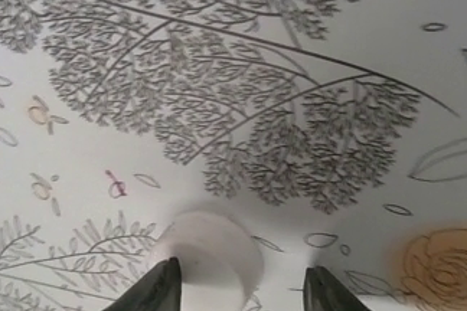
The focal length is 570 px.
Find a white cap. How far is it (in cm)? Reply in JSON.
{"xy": [214, 251], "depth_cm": 15.0}
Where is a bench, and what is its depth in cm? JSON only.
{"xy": [216, 32], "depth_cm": 12.0}
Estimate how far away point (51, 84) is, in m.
0.15
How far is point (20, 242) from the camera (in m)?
0.20
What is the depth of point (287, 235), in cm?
14.5
